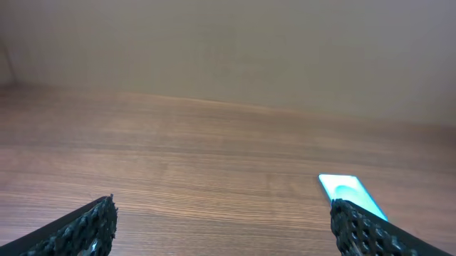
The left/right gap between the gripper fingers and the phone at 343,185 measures 18.4cm to the right.
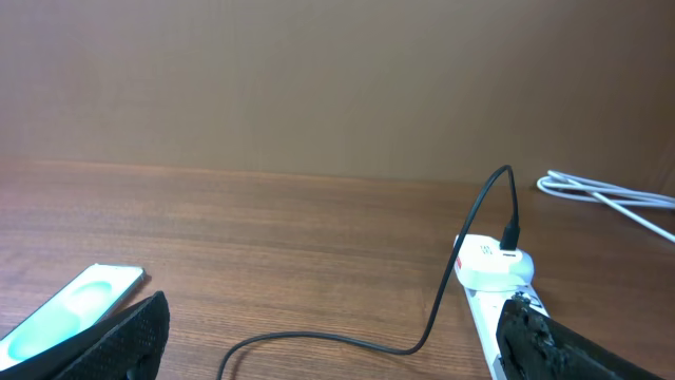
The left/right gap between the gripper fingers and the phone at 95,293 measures 24.3cm to the left.
